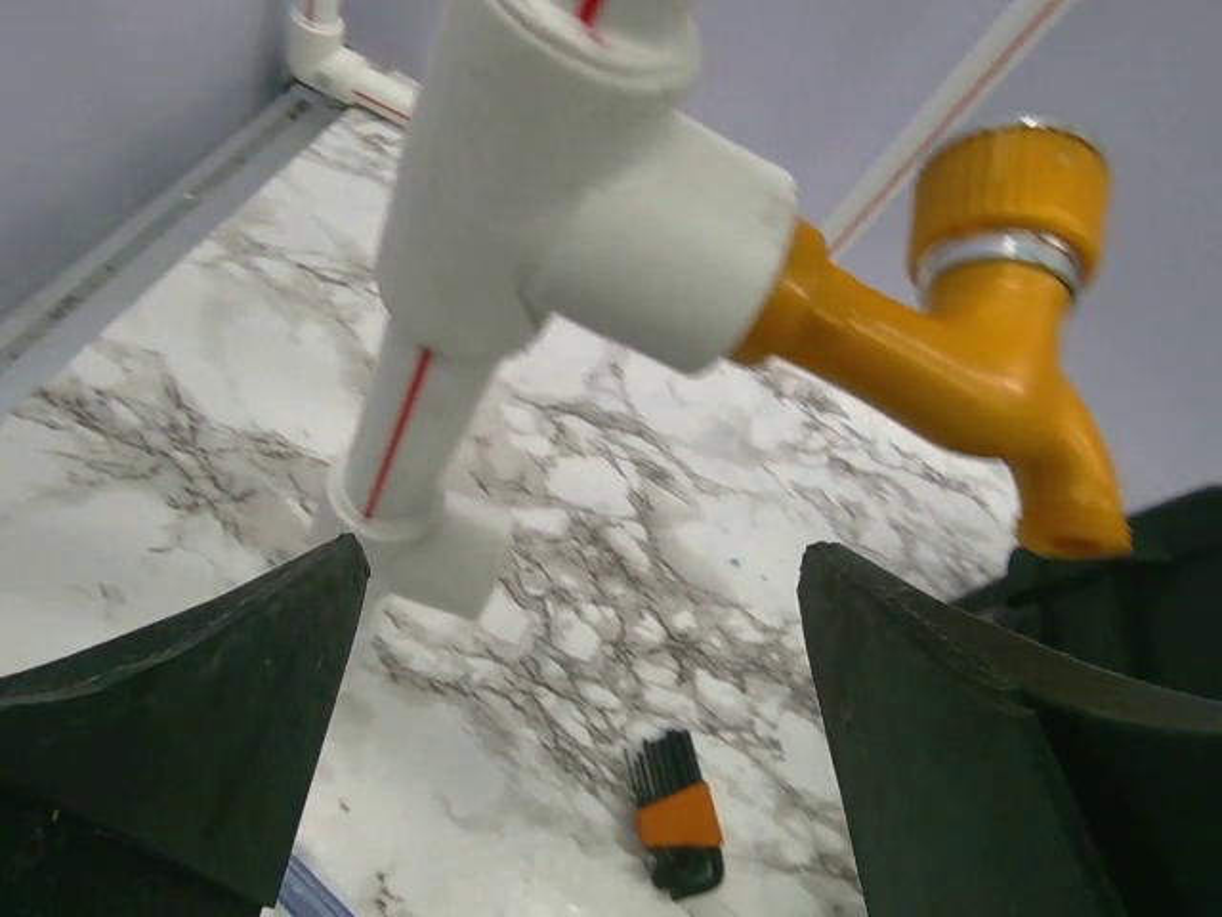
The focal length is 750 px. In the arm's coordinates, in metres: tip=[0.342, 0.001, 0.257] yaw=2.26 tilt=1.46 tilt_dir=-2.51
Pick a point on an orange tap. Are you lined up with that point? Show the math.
Orange tap: at (995, 306)
Spot straight below the gripper: (374, 773)
Offset right in the image: about 0.059 m
Offset up in the image: about 0.038 m
Image right, in the arm's axes = (cos(yaw), sin(yaw)) = (cos(2.26), sin(2.26)) = (-0.636, 0.772)
Image up, in the arm's axes = (-sin(yaw), cos(yaw)) = (-0.772, -0.636)
Move = offset right * image right + offset up * image up = 0.059 * (-0.636, 0.772) + 0.038 * (-0.772, -0.636) = (-0.067, 0.021) m
Target = tip + move = (0.342, 0.001) + (-0.067, 0.021) = (0.275, 0.022) m
Length of the move = sqrt((-0.067)^2 + 0.021^2) = 0.070 m
Lined up (within 0.02 m)? 0.070 >= 0.02, so no
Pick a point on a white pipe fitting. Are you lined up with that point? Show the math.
White pipe fitting: at (573, 193)
Spot straight below the gripper: (374, 773)
Offset right in the image: about -0.024 m (as if seen from straight overhead; perspective puts the point's pixel right of the landing spot)
Offset up in the image: about 0.038 m
Image right, in the arm's axes = (cos(yaw), sin(yaw)) = (cos(2.26), sin(2.26)) = (-0.636, 0.772)
Image up, in the arm's axes = (-sin(yaw), cos(yaw)) = (-0.772, -0.636)
Move = offset right * image right + offset up * image up = -0.024 * (-0.636, 0.772) + 0.038 * (-0.772, -0.636) = (-0.014, -0.043) m
Target = tip + move = (0.342, 0.001) + (-0.014, -0.043) = (0.328, -0.042) m
Length of the move = sqrt((-0.014)^2 + (-0.043)^2) = 0.045 m
Lined up (within 0.02 m)? 0.045 >= 0.02, so no
